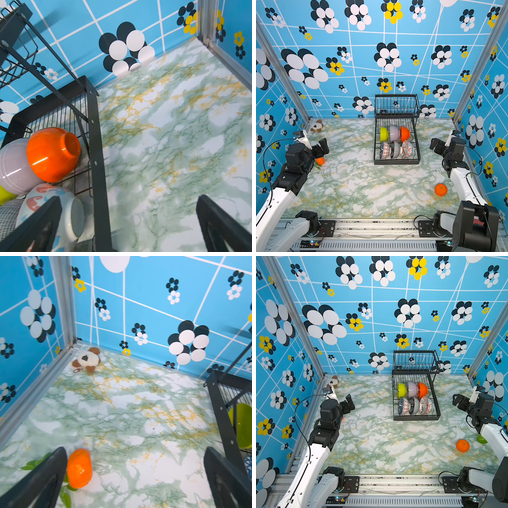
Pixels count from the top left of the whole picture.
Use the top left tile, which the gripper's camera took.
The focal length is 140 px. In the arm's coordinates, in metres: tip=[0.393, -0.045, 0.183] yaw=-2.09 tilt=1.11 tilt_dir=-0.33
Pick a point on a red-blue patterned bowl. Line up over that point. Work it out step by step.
Red-blue patterned bowl: pixel (68, 209)
Where the gripper would land: (162, 218)
Gap right in the picture ~ -0.126 m
Gap up in the picture ~ 0.009 m
Picture right, in the arm's axes = (cos(yaw), sin(yaw)) = (cos(-2.09), sin(-2.09)) = (-0.496, -0.868)
Picture up, in the arm's axes = (-sin(yaw), cos(yaw)) = (0.868, -0.496)
Move = gap right * picture right + gap up * picture up = -0.126 * (-0.496, -0.868) + 0.009 * (0.868, -0.496) = (0.070, 0.105) m
New position = tip + move = (0.393, -0.045) + (0.070, 0.105) = (0.463, 0.060) m
Length of the move = sqrt(0.070**2 + 0.105**2) = 0.126 m
Lined up before the move (within 0.02 m)? 0.126 >= 0.02, so no
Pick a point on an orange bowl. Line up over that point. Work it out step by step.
Orange bowl: pixel (53, 154)
Where the gripper would land: (162, 218)
Gap right in the picture ~ -0.171 m
Gap up in the picture ~ 0.091 m
Picture right, in the arm's axes = (cos(yaw), sin(yaw)) = (cos(-2.09), sin(-2.09)) = (-0.496, -0.868)
Picture up, in the arm's axes = (-sin(yaw), cos(yaw)) = (0.868, -0.496)
Move = gap right * picture right + gap up * picture up = -0.171 * (-0.496, -0.868) + 0.091 * (0.868, -0.496) = (0.164, 0.103) m
New position = tip + move = (0.393, -0.045) + (0.164, 0.103) = (0.557, 0.058) m
Length of the move = sqrt(0.164**2 + 0.103**2) = 0.194 m
Lined up before the move (within 0.02 m)? 0.194 >= 0.02, so no
